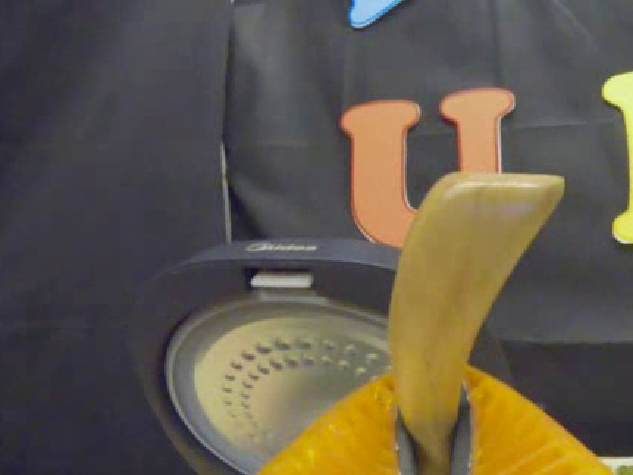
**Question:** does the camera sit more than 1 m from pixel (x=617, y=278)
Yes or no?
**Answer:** no

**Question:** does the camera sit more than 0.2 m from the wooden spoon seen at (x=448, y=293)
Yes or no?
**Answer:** no

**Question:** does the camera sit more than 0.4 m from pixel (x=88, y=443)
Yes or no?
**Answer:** yes

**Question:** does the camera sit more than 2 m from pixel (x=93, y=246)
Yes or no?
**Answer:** no

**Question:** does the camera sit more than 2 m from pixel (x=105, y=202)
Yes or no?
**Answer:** no

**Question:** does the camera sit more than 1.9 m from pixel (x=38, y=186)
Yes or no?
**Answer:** no

